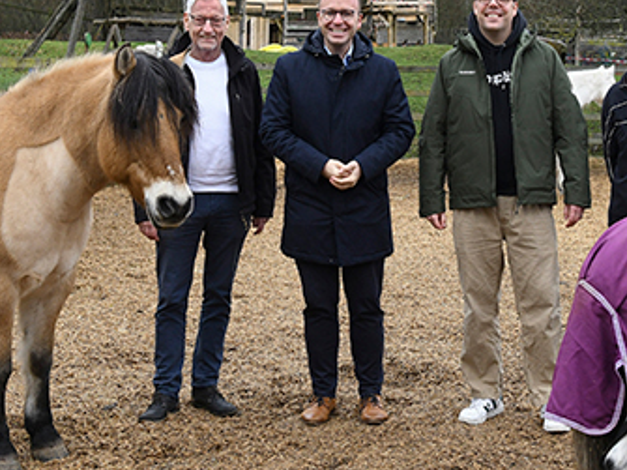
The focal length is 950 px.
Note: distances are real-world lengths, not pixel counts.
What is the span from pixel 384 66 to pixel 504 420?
1.67 m

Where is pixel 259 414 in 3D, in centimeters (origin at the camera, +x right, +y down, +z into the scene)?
(-25, 83, 444)

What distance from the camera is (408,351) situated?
5.46m

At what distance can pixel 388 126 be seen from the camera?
421 cm

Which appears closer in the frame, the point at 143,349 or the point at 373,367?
the point at 373,367

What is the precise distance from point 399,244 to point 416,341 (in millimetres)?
3110

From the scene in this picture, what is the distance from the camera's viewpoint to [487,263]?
4230 mm

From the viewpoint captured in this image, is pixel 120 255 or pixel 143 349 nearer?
pixel 143 349

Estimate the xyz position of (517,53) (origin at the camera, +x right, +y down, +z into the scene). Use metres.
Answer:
(0.87, -0.78, 4.05)

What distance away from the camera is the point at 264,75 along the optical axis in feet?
51.7

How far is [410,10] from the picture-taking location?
22.6 metres

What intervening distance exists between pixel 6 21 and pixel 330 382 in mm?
28487

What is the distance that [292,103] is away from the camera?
4.19 meters

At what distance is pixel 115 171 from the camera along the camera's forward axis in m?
3.54

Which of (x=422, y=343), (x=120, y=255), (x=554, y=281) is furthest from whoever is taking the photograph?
(x=120, y=255)

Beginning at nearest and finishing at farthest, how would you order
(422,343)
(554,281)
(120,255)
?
(554,281), (422,343), (120,255)

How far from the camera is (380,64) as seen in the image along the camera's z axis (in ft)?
13.8

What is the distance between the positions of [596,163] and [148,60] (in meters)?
11.3

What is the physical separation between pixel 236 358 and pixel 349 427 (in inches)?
53.2

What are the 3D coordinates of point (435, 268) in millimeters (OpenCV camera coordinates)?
(992, 274, 7696)

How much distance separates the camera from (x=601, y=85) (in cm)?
1159

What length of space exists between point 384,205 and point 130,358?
6.54 ft
